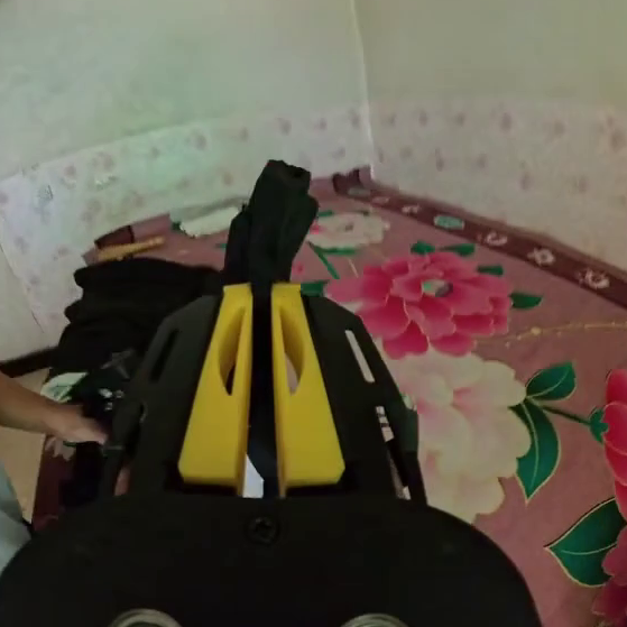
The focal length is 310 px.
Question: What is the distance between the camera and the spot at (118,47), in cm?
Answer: about 115.9 centimeters

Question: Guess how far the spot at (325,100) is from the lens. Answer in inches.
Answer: about 71.6 inches

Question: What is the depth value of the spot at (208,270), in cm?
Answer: about 113.2 centimeters

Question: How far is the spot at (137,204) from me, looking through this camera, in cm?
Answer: about 166.2 centimeters

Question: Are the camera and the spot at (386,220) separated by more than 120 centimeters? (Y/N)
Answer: Y

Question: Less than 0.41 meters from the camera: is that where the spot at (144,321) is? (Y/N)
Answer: N

